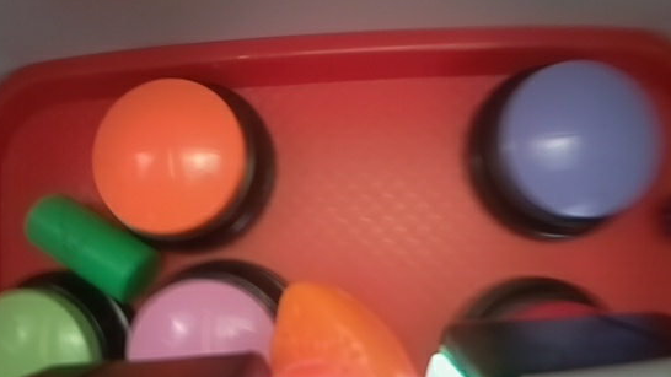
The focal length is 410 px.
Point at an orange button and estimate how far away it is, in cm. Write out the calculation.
Position in the image: (171, 157)
Edge pixels: (103, 201), (234, 114)
Apparent size = sqrt((234 - 103)^2 + (201 - 114)^2) = 157 px
Actual size ≈ 6.9 cm
Distance from the camera = focal length * actual size / apparent size = 410 * 6.9 / 157 = 18.0 cm
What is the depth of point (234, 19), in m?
0.181
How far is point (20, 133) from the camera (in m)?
0.208
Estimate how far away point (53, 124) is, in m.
0.208
